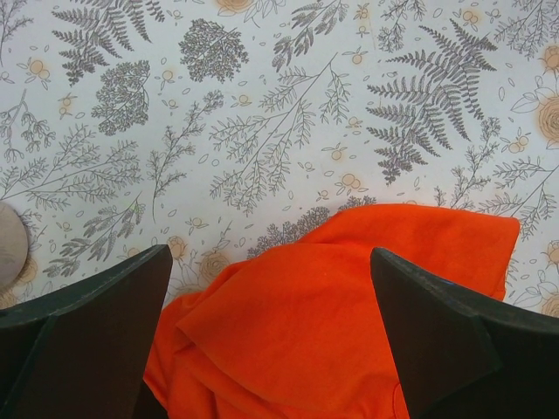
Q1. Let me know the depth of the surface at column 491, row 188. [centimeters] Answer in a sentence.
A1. The camera is separated from the surface at column 491, row 188 by 30.0 centimetres.

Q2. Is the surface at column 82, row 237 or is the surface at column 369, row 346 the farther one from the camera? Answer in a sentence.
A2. Checking the surface at column 82, row 237 against the surface at column 369, row 346, the farther from the camera turns out to be the surface at column 82, row 237.

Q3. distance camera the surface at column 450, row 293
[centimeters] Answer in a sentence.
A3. The surface at column 450, row 293 appears at a camera distance of 9.1 centimetres.

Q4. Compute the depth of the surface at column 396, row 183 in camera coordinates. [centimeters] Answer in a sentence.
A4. Looking through the camera, the surface at column 396, row 183 is about 30.2 centimetres away.

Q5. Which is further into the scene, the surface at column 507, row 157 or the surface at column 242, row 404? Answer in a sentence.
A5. Between the surface at column 242, row 404 and the surface at column 507, row 157, the one that lies farther from the camera is the surface at column 507, row 157.

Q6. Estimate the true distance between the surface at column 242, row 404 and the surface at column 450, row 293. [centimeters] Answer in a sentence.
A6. The direct distance between the surface at column 242, row 404 and the surface at column 450, row 293 works out to 21.0 centimetres.

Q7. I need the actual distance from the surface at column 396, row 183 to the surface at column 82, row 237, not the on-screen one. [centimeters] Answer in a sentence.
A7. distance from the surface at column 396, row 183 to the surface at column 82, row 237 is roughly 28.6 centimetres

